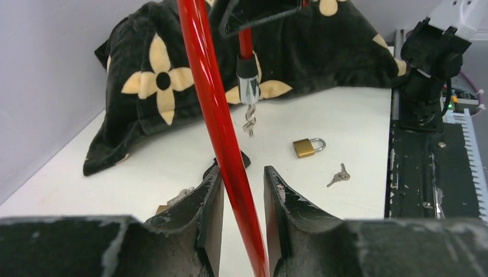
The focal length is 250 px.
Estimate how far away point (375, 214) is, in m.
0.37
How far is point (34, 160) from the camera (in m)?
0.58
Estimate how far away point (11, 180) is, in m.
0.54
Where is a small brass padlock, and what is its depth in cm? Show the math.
Location: (305, 150)
Edge pixels: (295, 150), (325, 143)
Apparent size = √((325 − 295)² + (150 − 143)²) = 31 px
True size ≈ 6.1 cm
Distance from the camera = focal length × true size / apparent size = 250 × 6.1 / 31 = 49.2 cm
